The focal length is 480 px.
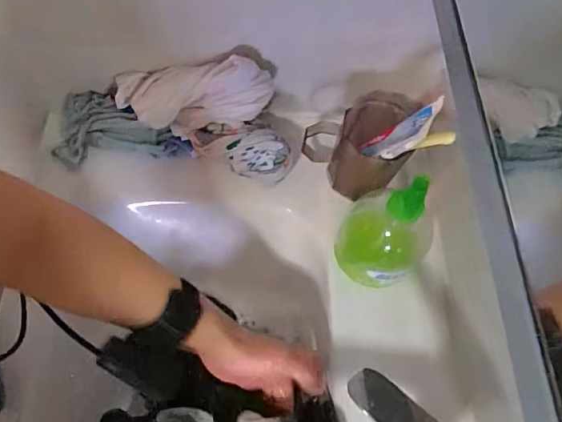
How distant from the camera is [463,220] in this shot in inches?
20.77

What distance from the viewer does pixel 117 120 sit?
540 millimetres

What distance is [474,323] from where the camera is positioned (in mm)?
516

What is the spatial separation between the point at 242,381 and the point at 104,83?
14.40 inches

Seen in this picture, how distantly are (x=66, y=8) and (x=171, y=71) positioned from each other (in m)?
0.128

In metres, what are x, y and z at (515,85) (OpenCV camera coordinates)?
(0.255, -0.142, 0.564)

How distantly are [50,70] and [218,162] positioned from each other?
0.222 meters

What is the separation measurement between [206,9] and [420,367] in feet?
1.391

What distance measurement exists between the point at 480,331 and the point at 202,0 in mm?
430

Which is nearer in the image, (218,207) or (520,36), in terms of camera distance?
(520,36)

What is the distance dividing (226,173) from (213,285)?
14.8cm

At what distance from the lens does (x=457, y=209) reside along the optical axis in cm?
52.7

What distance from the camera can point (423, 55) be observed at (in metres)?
0.521

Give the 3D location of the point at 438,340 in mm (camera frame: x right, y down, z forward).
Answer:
(155, 130, 524)

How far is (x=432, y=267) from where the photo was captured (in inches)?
21.19

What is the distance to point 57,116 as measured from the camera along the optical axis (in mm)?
551

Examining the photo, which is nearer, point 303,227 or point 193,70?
point 193,70

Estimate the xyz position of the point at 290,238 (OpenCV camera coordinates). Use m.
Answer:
(0.007, 0.031, 0.585)

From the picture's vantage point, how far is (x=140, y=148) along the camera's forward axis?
551mm

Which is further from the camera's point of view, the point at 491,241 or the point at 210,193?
the point at 210,193

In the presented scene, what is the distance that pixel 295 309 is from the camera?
59.9 centimetres
